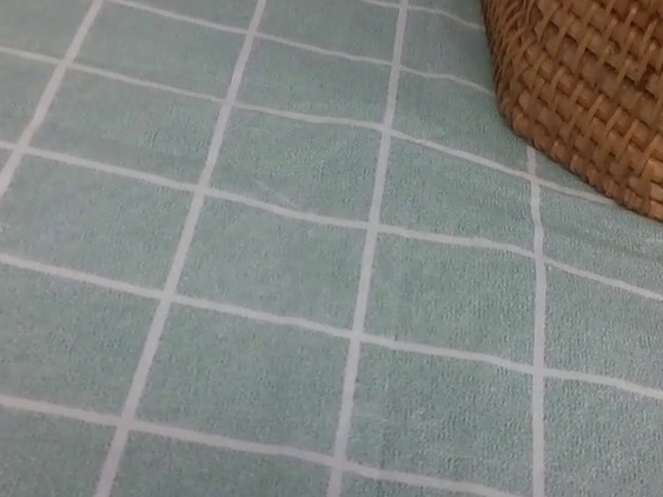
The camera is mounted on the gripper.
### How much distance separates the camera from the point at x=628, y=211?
0.331 meters

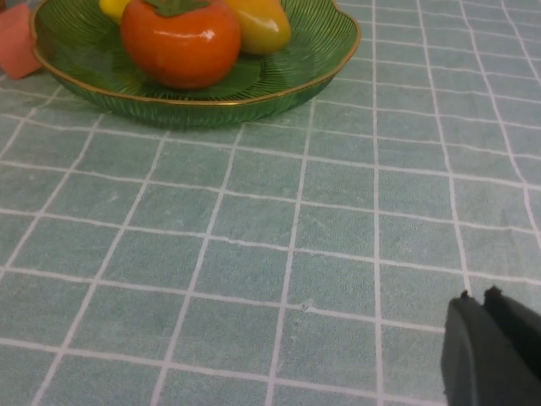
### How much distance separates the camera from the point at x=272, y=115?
0.382 meters

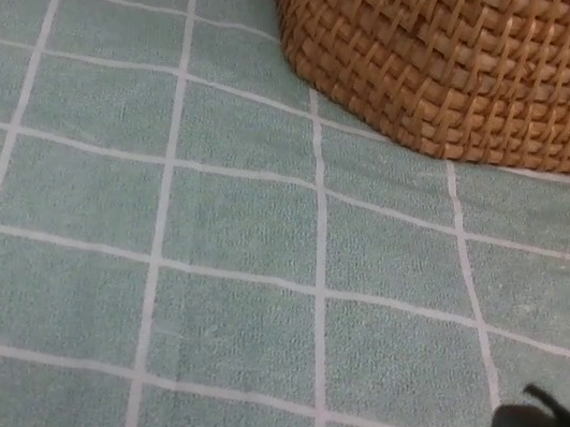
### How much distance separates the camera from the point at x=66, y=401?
0.227 meters

